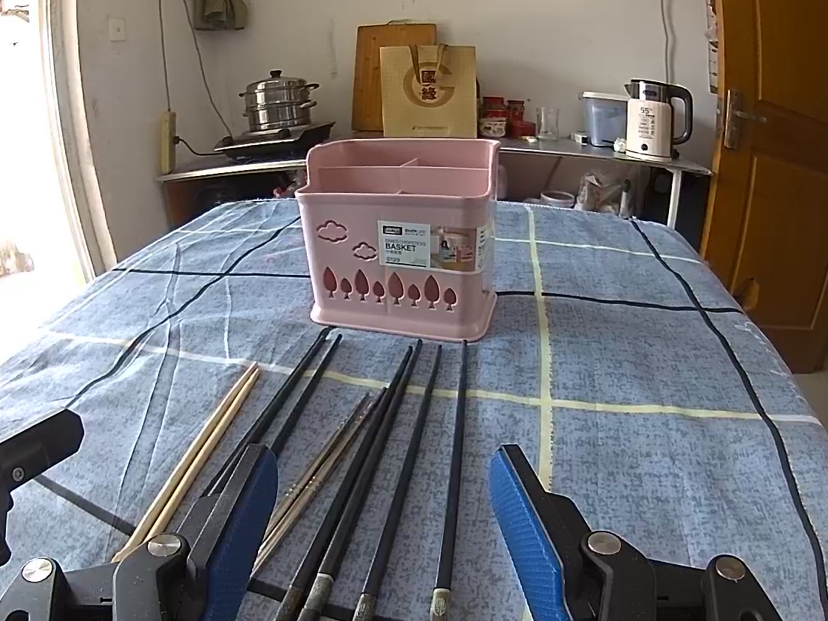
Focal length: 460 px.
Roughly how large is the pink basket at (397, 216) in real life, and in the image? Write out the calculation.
Real size ~ 14.3 cm
Opposite edges: (303, 236), (492, 240)
Apparent size = sqrt((492 - 303)**2 + (240 - 236)**2) = 189 px
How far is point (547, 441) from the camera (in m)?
0.24
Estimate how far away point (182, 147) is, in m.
1.52
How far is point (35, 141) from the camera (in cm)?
115.8
